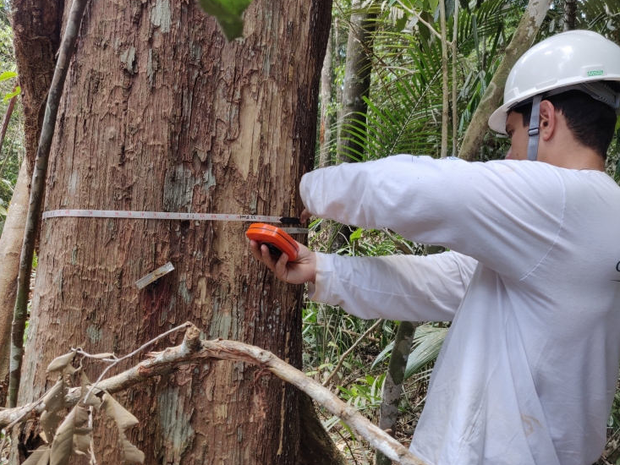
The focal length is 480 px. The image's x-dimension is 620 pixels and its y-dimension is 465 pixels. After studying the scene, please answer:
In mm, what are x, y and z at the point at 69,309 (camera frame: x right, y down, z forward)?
(-531, 171, 1068)

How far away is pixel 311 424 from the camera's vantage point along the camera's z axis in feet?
5.36

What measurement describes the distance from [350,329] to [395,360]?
1.99m

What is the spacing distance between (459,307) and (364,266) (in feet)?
0.91

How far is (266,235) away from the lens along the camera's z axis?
1.08 meters

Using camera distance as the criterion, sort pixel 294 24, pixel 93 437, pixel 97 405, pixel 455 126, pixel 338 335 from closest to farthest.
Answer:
1. pixel 97 405
2. pixel 93 437
3. pixel 294 24
4. pixel 455 126
5. pixel 338 335

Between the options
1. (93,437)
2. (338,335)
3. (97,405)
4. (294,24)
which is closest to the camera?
(97,405)

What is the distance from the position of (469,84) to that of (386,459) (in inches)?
95.7

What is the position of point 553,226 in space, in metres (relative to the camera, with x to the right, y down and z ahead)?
(0.54, -0.01, 1.07)

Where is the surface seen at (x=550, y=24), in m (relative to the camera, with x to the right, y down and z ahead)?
(1.53, -1.33, 3.09)

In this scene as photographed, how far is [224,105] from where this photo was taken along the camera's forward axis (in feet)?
3.77

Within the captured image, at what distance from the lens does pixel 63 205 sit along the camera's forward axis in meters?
1.10

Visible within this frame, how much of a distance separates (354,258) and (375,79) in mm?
3963

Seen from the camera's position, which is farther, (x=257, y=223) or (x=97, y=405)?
(x=257, y=223)

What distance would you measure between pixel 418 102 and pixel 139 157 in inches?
88.0

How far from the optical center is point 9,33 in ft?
33.4

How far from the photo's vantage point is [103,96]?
1087 mm

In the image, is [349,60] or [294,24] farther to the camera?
[349,60]

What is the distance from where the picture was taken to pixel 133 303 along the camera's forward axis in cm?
107

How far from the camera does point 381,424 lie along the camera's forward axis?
80.6 inches

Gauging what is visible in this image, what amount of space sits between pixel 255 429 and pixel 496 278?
0.71m

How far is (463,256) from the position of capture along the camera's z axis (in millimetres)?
1525
